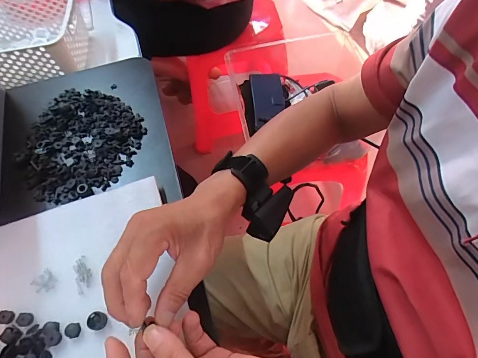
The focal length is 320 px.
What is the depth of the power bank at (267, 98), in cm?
77.5
